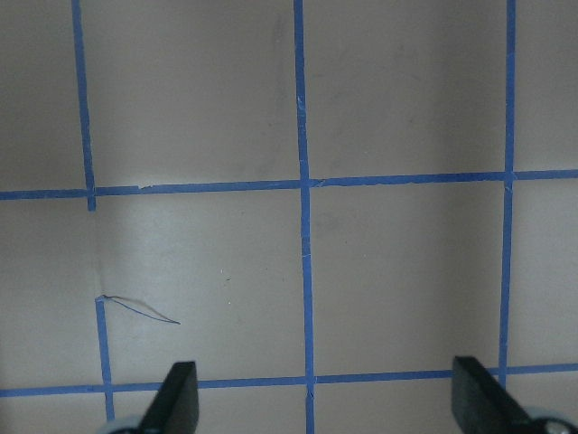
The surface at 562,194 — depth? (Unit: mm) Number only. 492
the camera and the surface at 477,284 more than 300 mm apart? yes
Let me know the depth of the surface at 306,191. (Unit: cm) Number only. 48.5
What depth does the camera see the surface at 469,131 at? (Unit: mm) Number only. 480
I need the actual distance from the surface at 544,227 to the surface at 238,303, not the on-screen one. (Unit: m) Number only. 0.375
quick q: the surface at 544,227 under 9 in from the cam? no
